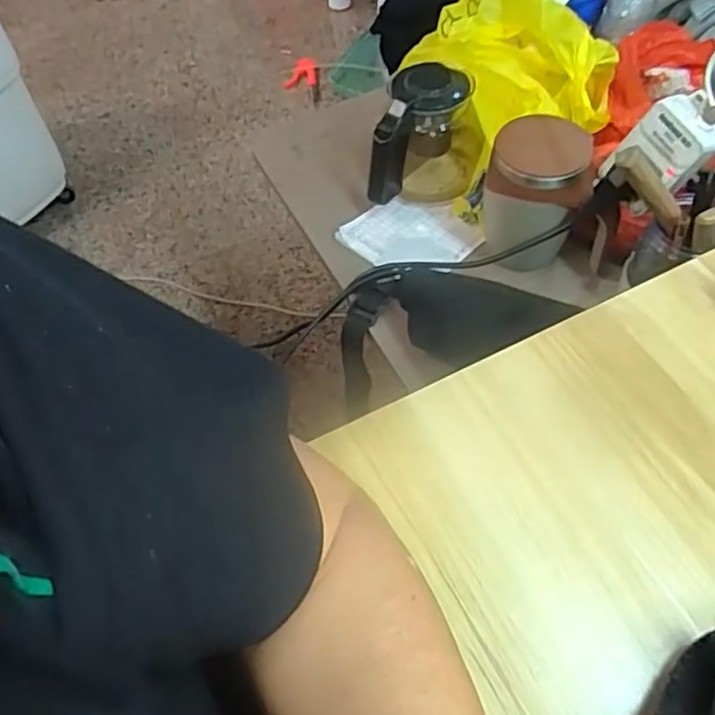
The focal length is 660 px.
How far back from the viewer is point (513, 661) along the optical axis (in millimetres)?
322

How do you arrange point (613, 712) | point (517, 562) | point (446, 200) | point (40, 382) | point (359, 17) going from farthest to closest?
point (359, 17), point (446, 200), point (517, 562), point (613, 712), point (40, 382)

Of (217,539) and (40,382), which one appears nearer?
(40,382)

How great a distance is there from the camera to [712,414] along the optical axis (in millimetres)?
390

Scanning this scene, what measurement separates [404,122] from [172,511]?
0.562m

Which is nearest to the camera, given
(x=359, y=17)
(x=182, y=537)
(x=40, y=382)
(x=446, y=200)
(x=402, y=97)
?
(x=40, y=382)

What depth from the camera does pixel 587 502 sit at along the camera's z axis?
0.369 m

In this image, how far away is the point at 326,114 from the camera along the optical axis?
85.0cm

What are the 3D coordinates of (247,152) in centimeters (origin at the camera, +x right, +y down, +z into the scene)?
(-26.7, -49.4, 158.7)

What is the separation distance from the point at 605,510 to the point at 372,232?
43.9 centimetres

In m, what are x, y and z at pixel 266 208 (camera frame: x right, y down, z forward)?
(-0.210, -0.342, 1.513)

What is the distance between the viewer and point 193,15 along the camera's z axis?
1.938 meters

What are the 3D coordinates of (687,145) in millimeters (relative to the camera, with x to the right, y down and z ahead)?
(261, -168, 520)

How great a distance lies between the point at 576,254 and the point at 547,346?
0.286 metres

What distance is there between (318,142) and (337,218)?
15.0 centimetres

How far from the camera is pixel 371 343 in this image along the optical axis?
65.9 cm

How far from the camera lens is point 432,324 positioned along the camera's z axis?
24.39 inches

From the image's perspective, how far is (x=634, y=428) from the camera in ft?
1.280

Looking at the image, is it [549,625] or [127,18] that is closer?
[549,625]

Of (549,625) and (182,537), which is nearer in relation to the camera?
(182,537)

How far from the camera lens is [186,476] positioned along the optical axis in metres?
0.184

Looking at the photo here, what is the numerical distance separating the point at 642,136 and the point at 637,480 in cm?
30.6

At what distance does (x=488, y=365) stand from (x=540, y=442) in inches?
2.30
